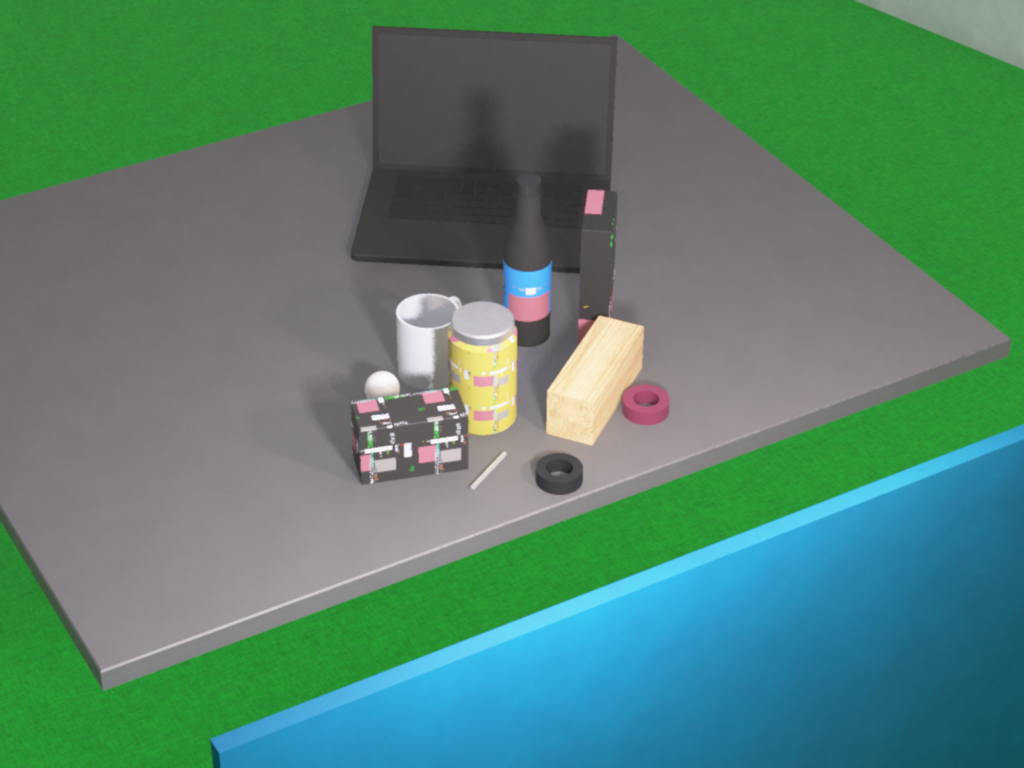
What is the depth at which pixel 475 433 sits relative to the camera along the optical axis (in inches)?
105.93

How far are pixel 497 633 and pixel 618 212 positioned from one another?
1120 mm

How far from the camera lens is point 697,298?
2.94 m

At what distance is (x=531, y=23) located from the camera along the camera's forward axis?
5577mm

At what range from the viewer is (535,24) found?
219.39 inches

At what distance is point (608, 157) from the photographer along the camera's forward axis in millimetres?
3138

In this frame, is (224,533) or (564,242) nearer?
(224,533)

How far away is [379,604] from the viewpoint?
384.7cm

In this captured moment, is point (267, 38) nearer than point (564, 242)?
No

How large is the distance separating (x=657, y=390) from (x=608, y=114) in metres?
0.53

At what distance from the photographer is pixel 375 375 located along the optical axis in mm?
2726

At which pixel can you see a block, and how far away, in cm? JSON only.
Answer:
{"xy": [594, 380], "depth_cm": 268.2}

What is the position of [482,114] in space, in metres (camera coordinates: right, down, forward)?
(-0.041, -0.378, 3.126)

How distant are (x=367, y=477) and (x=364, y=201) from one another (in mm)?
611

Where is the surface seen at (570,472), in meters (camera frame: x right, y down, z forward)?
(0.069, 0.105, 2.636)

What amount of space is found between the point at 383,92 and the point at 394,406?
0.67 m

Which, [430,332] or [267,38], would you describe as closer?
[430,332]

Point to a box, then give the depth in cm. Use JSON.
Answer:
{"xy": [409, 435], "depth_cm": 259.4}

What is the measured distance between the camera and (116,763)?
3.54m
